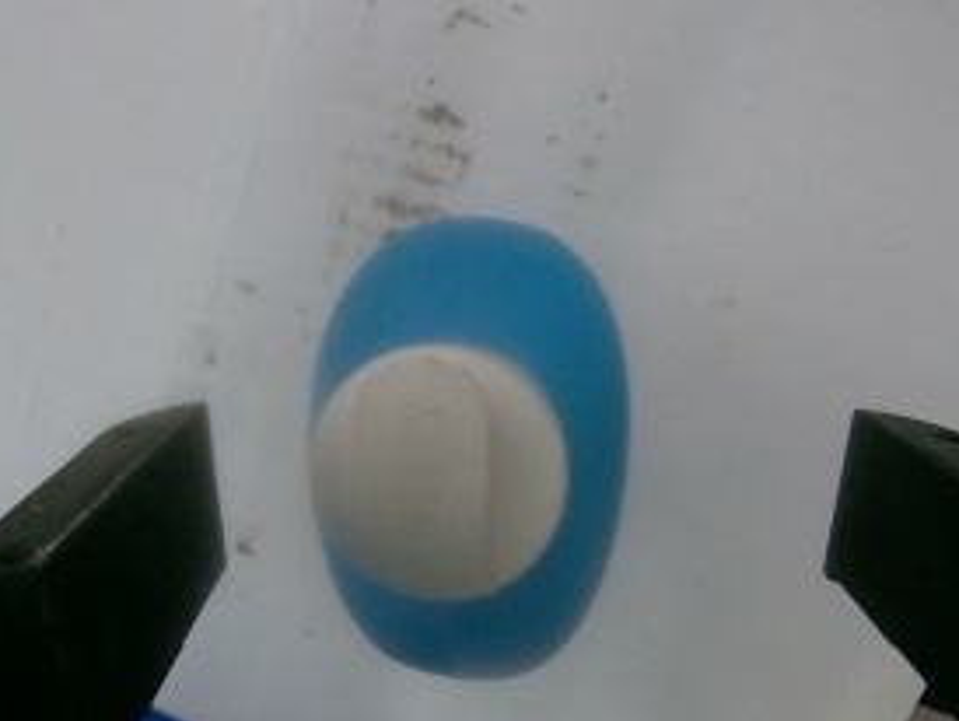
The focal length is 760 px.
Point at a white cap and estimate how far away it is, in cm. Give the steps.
Pixel: (439, 446)
Endpoints: (313, 470), (565, 470)
Size in pixels = 565 - 313 = 252 px
True size ≈ 3.0 cm
Depth = focal length · true size / size in pixels = 760 · 3.0 / 252 = 9.0 cm
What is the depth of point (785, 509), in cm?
27.2
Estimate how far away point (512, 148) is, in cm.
26.7
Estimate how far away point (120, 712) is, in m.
0.077
